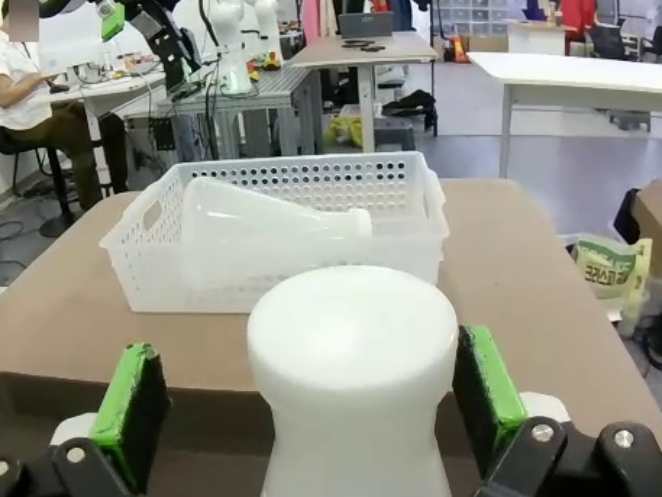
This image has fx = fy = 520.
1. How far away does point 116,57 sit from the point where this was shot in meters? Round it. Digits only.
2.3
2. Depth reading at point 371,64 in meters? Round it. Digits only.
1.9
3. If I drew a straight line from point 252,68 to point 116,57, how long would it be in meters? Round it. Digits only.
0.7
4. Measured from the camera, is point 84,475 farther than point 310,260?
no
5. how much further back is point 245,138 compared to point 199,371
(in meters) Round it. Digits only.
2.2
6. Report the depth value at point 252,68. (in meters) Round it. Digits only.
2.3
